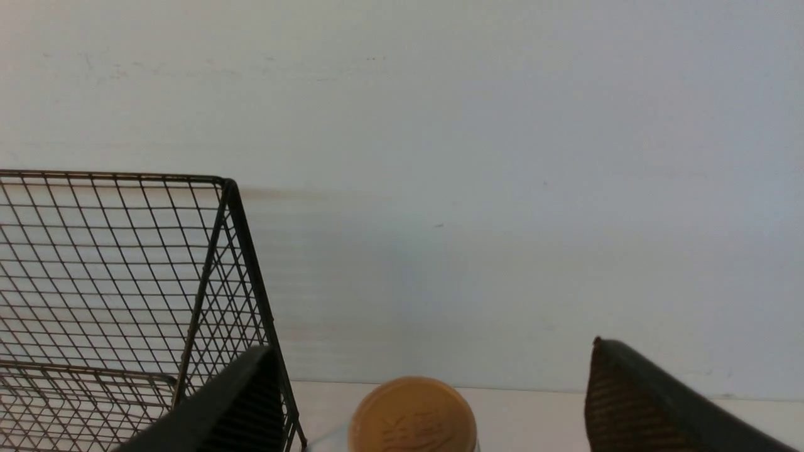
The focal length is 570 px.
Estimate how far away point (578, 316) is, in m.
0.405
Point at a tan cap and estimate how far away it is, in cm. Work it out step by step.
Pixel: (414, 416)
Opposite edges: (353, 414), (473, 414)
Span in pixels = 473 - 353 = 120 px
Real span: about 3.1 cm
Depth = focal length * real span / span in pixels = 570 * 3.1 / 120 = 14.7 cm
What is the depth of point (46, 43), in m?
0.305
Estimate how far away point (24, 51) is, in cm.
30.9
